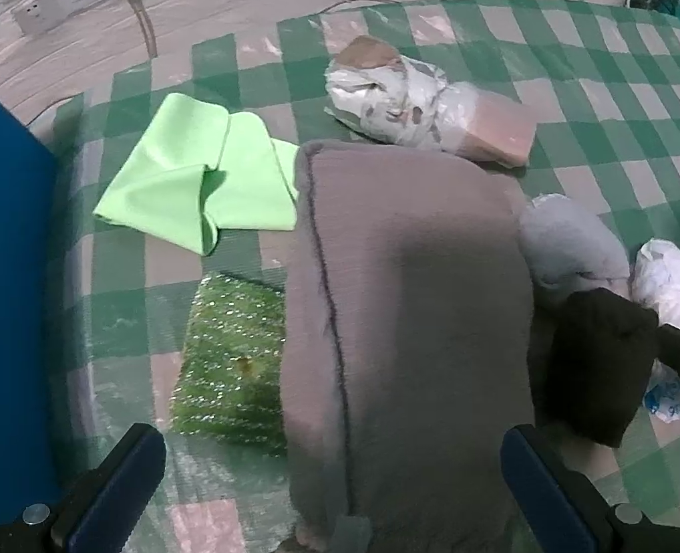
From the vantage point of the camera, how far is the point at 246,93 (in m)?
0.235

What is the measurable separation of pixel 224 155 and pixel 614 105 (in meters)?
0.278

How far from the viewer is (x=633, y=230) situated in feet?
0.685

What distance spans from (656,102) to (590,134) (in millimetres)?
102

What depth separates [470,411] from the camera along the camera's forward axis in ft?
0.413

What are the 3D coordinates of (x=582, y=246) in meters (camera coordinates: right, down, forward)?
(0.112, -0.016, 0.166)

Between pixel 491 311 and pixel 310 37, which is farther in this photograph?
pixel 310 37

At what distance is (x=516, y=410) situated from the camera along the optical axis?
125 mm

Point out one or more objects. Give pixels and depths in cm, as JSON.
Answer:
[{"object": "grey folded blanket", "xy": [400, 325], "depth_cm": 14.7}]

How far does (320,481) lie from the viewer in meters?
0.121

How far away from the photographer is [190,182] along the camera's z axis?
196 millimetres

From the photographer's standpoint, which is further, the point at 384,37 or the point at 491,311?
the point at 384,37

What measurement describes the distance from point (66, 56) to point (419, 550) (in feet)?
3.078

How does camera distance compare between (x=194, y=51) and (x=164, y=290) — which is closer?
(x=164, y=290)

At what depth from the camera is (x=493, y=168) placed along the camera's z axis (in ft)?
0.735

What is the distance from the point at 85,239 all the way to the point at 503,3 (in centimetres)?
33.2

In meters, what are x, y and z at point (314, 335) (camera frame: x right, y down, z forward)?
(-0.009, 0.021, 0.148)

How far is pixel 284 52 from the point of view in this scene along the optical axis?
241mm
